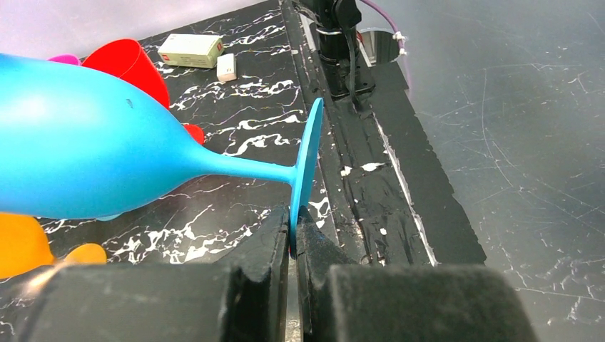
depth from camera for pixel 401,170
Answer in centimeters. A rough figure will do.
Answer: 39
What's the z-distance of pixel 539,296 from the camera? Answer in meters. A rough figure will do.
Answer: 0.30
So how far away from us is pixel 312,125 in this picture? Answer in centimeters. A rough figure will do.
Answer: 14
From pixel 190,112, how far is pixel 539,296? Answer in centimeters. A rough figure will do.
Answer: 53
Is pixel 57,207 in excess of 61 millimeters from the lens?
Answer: Yes.
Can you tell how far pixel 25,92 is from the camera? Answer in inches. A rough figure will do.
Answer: 5
